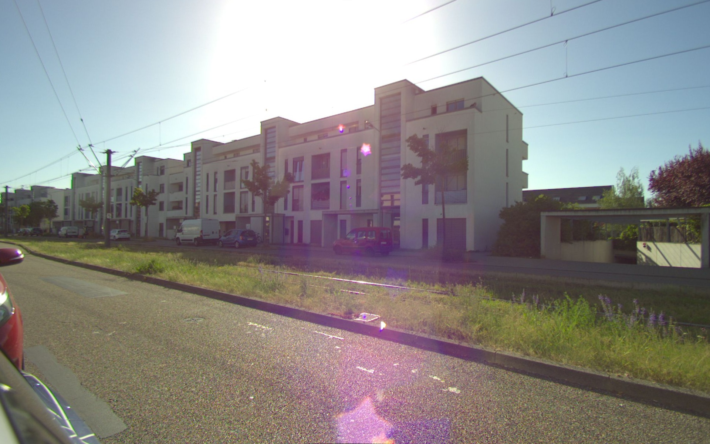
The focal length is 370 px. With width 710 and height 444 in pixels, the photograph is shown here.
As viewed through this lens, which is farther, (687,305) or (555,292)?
(555,292)

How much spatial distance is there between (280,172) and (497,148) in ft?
69.9

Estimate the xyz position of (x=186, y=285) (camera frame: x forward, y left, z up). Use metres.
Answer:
(8.56, 3.77, -1.46)

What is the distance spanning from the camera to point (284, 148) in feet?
126

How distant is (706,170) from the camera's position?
2134 cm

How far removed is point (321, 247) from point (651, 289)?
2299 cm

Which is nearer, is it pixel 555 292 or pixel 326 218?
pixel 555 292

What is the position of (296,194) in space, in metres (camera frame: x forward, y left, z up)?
(37.29, 5.41, 2.58)

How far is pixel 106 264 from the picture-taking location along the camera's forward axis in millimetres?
12922

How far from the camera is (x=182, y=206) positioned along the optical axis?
181 ft

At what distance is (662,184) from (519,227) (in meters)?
12.7

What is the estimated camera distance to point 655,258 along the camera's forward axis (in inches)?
983

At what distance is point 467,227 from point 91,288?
22148 millimetres

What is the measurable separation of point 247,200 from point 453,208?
2496 centimetres

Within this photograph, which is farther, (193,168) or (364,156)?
(193,168)

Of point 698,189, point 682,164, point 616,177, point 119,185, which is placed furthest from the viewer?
point 119,185

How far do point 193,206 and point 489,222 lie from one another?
39.5m

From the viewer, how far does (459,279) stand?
11584 mm

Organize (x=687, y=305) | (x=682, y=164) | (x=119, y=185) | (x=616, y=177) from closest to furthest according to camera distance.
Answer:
(x=687, y=305)
(x=682, y=164)
(x=616, y=177)
(x=119, y=185)

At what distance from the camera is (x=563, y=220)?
2304 centimetres

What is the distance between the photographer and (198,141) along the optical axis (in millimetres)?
49439

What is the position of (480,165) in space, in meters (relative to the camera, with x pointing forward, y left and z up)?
(26.52, -9.44, 3.84)

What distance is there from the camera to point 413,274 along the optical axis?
1285 cm
